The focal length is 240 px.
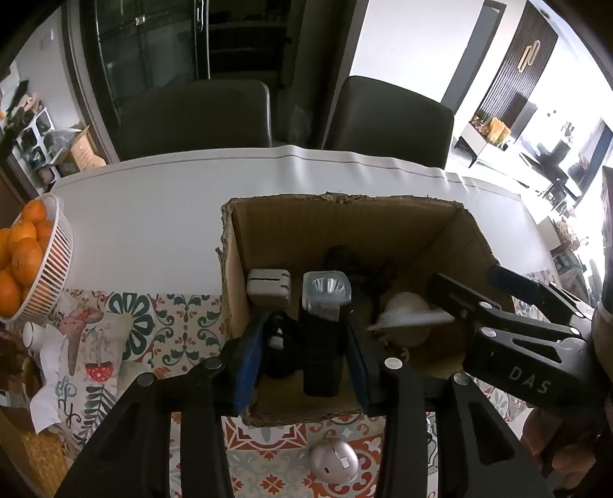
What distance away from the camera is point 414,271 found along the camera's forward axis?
0.301 meters

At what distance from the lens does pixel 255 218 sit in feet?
0.584

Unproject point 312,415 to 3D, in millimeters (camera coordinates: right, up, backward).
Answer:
(4, -83, -106)

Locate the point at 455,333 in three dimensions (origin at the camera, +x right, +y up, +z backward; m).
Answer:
(0.175, -0.085, -0.222)

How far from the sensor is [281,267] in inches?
10.01

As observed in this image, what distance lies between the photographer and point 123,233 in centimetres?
30.1

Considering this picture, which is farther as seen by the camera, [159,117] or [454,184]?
[454,184]

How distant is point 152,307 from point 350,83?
25.84 inches

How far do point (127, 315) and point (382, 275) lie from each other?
32.5 cm

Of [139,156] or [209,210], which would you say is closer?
[209,210]

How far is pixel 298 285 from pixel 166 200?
0.879 ft

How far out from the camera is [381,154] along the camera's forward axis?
23.97 inches

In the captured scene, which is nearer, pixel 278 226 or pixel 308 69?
pixel 278 226

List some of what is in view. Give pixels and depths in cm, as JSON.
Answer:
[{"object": "open cardboard box", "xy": [345, 230], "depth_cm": 21.1}, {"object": "pinkish egg-shaped gadget", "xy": [333, 462], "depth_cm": 18.0}, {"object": "black flashlight", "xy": [322, 345], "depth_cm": 10.1}, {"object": "white adapter", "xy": [268, 285], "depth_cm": 23.7}]

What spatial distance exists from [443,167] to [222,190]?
66.6cm

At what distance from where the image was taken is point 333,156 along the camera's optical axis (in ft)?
1.434

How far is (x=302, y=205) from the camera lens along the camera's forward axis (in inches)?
6.80

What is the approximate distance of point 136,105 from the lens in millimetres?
340
